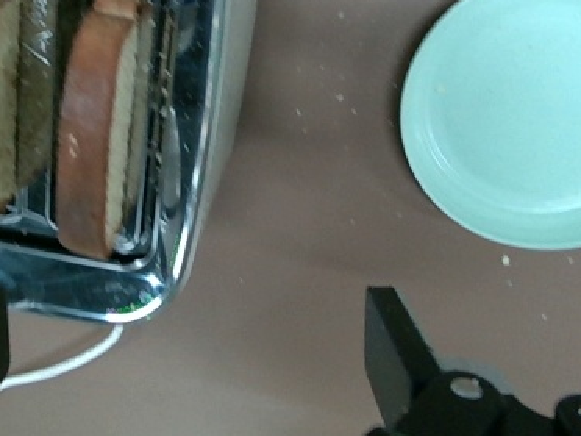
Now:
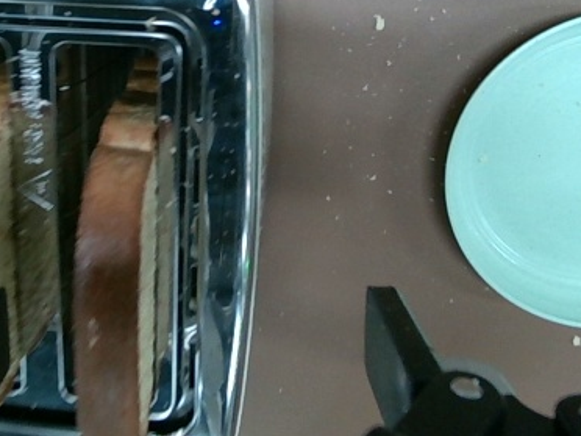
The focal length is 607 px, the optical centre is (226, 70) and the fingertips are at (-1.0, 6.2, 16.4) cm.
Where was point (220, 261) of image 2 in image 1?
[184, 120]
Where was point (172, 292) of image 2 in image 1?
[143, 144]
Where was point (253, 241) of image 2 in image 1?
[213, 112]
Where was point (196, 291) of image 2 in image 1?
[161, 146]
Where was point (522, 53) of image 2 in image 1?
out of view
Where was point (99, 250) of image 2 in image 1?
[82, 84]
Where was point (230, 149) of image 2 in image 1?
[199, 26]
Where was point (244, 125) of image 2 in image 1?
[212, 7]
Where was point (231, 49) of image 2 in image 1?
out of view
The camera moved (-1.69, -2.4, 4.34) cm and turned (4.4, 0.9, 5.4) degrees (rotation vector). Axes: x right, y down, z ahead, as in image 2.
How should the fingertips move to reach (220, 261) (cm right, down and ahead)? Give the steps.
In image 1: (184, 120)
Lens distortion: small
Without the rotation = (184, 120) rotated by (-4.4, -0.9, -5.4) degrees = (181, 172)
Disparity in y = 172 − 261 = -89 px
Pixels from centre = 172 − 70 = 102 px
Depth = (focal length × move down − pixels from centre × move ahead) ÷ disparity = (607 × (-2.4) − 102 × 4.34) ÷ (-89) = (-1456.8 − 442.68) ÷ (-89) = -1899.48 ÷ (-89) = 21.3 cm
Right of the camera = (x − centre x) × depth ÷ focal length = (220 − 226) × 21.3 ÷ 607 = -0.2 cm
Down from the camera = (y − centre y) × depth ÷ focal length = (261 − 70) × 21.3 ÷ 607 = 6.7 cm
From the fingertips = (right, down, depth) − fingertips = (-0.2, 6.7, 21.3) − (-1.0, 6.2, 16.4) = (0.8, 0.5, 4.9) cm
Between the fingers? no
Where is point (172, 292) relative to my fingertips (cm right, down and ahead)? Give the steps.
In image 1: (143, 144)
Lens distortion: small
Without the rotation = (143, 144) rotated by (-4.4, -0.9, -5.4) degrees = (142, 200)
Disparity in y = 200 − 292 = -92 px
Pixels from centre = 200 − 70 = 130 px
Depth = (focal length × move down − pixels from centre × move ahead) ÷ disparity = (607 × (-2.4) − 130 × 4.34) ÷ (-92) = (-1456.8 − 564.2) ÷ (-92) = -2021 ÷ (-92) = 22.0 cm
Right of the camera = (x − centre x) × depth ÷ focal length = (172 − 226) × 22.0 ÷ 607 = -2.0 cm
Down from the camera = (y − centre y) × depth ÷ focal length = (292 − 70) × 22.0 ÷ 607 = 8.0 cm
From the fingertips = (right, down, depth) − fingertips = (-2.0, 8.0, 22.0) − (-1.0, 6.2, 16.4) = (-1.0, 1.8, 5.6) cm
Between the fingers? no
